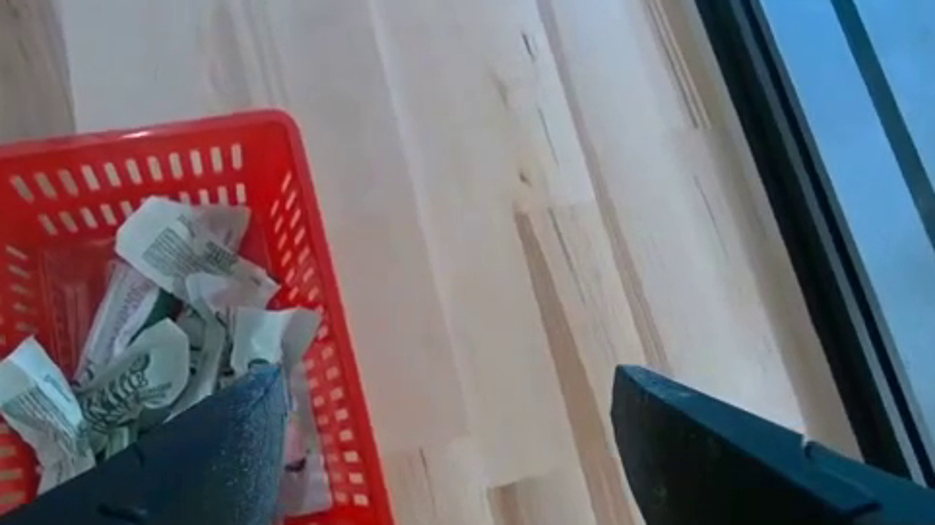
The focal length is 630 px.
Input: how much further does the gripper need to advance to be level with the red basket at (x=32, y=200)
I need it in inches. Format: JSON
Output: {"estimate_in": 4.5}
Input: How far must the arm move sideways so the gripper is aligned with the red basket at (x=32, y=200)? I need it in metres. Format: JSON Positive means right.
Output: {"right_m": -0.137}
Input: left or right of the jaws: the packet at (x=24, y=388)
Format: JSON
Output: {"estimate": "left"}
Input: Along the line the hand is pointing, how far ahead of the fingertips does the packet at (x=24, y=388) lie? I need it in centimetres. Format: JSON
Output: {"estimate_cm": 6.7}
